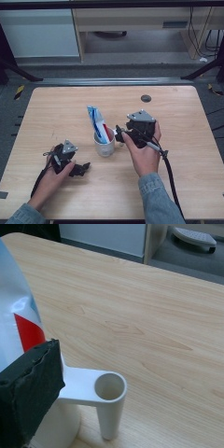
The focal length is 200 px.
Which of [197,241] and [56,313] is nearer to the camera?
[56,313]

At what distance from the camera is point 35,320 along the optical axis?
0.141 m

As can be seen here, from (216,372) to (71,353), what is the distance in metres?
0.191

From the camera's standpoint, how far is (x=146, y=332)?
0.298 metres

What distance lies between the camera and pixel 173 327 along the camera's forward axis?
1.001 feet

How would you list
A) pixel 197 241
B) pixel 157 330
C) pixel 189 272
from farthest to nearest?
pixel 197 241
pixel 189 272
pixel 157 330

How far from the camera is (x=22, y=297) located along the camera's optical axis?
0.438ft

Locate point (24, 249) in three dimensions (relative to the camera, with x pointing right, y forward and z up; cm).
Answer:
(-19.2, 46.7, 19.2)

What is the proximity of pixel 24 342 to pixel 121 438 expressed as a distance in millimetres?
135

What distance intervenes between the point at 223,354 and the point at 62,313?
0.246 m

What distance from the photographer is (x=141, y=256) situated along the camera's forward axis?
156.0 cm

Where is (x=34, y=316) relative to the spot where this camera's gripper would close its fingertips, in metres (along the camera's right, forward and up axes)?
(-0.070, 0.030, 0.019)

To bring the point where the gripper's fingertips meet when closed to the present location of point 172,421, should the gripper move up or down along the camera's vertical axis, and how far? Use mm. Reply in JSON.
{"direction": "down", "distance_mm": 85}

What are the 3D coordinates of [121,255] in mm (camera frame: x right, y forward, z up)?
(81, 1617, 645)

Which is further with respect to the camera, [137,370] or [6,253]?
[137,370]

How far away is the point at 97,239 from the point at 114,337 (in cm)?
156.0

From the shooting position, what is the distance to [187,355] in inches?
10.61

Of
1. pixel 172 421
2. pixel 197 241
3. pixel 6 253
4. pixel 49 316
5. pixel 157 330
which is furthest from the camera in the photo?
pixel 197 241

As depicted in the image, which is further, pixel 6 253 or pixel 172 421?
pixel 172 421

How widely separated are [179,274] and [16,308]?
1.138 feet

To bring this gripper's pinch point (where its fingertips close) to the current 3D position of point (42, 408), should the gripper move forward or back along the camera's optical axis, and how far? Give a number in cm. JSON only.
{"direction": "back", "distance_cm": 3.3}

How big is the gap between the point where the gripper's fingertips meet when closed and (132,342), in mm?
176

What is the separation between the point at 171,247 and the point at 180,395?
1.845m

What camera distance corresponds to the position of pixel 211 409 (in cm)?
21.9

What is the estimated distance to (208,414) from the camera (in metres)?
0.215

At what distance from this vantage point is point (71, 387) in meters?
0.131

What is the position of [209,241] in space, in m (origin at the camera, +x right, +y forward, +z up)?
(0.842, 1.672, 0.819)
